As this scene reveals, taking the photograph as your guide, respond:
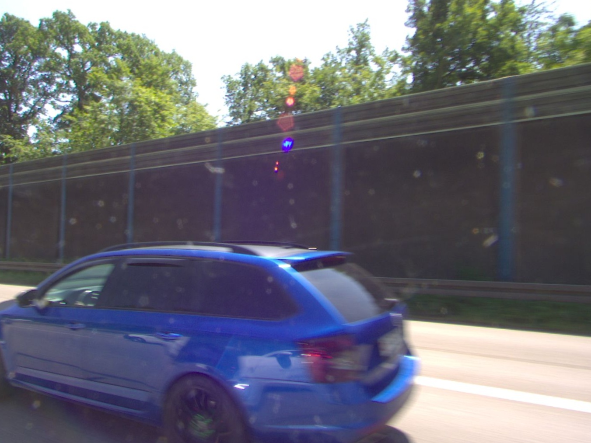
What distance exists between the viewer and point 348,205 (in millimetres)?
11580

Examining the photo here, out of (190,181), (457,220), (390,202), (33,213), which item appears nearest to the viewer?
(457,220)

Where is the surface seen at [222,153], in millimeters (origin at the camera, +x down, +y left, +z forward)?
(-2092, 2346, 13677)

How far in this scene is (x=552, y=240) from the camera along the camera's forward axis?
952 centimetres

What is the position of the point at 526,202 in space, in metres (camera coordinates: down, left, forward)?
(-0.38, -4.95, 9.81)

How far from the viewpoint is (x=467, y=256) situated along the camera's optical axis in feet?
33.5

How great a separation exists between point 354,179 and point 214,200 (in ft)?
15.3

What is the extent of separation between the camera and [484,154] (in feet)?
33.6

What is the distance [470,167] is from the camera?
10365 mm

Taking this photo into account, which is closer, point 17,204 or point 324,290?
point 324,290

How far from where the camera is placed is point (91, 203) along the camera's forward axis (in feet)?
53.5

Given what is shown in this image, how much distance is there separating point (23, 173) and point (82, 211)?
4692 mm

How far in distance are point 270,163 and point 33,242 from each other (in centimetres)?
1212

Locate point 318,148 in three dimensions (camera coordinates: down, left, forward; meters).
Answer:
(-1.95, -0.60, 12.16)

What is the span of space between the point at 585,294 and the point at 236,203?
8.82 metres

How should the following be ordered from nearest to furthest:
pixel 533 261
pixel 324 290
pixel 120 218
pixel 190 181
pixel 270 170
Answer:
pixel 324 290 < pixel 533 261 < pixel 270 170 < pixel 190 181 < pixel 120 218

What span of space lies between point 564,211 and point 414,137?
355 cm

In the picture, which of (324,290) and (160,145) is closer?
(324,290)

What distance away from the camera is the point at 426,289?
9133 mm

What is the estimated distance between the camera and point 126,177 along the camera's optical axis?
1550cm

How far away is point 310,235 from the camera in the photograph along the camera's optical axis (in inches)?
473

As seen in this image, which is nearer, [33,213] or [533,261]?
[533,261]

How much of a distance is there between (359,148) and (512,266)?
177 inches
